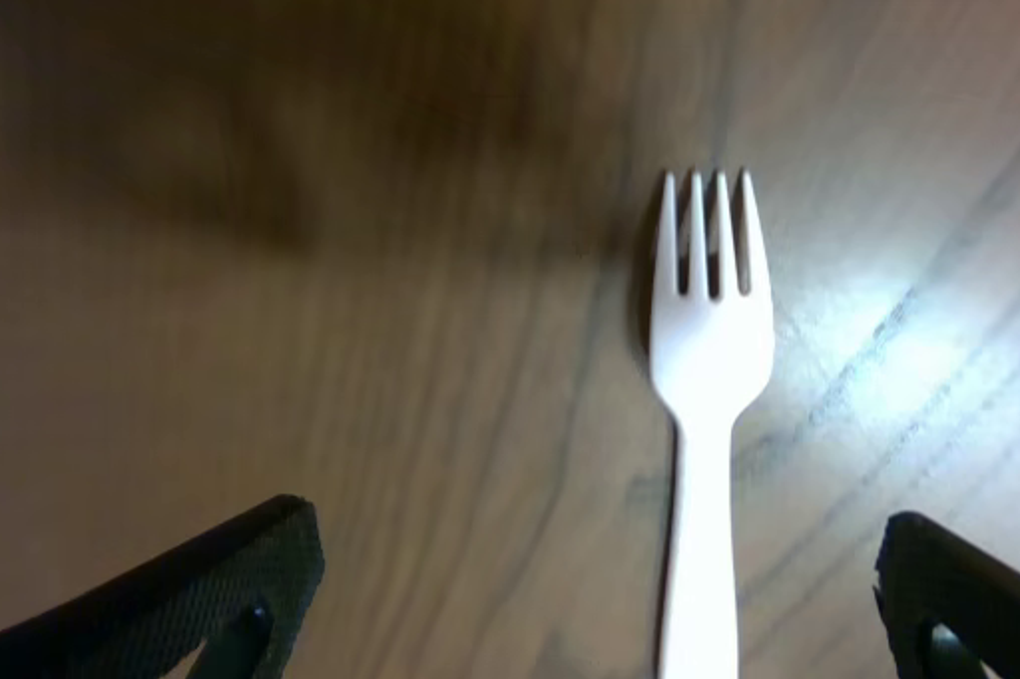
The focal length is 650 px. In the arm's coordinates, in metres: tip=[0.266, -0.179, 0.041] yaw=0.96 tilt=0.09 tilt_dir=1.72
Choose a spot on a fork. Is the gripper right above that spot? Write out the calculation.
Fork: at (712, 341)
Going straight down, the gripper lands at: (579, 386)
Offset right in the image ~ 0.028 m
Offset up in the image ~ 0.015 m
Image right, in the arm's axes = (cos(yaw), sin(yaw)) = (cos(0.96), sin(0.96)) = (0.574, 0.819)
Image up, in the arm's axes = (-sin(yaw), cos(yaw)) = (-0.819, 0.574)
Move = offset right * image right + offset up * image up = 0.028 * (0.574, 0.819) + 0.015 * (-0.819, 0.574) = (0.004, 0.032) m
Goal = tip + move = (0.266, -0.179) + (0.004, 0.032) = (0.270, -0.147) m
Distance to move = sqrt(0.004**2 + 0.032**2) = 0.032 m
Lined up (within 0.02 m)? 0.032 >= 0.02, so no
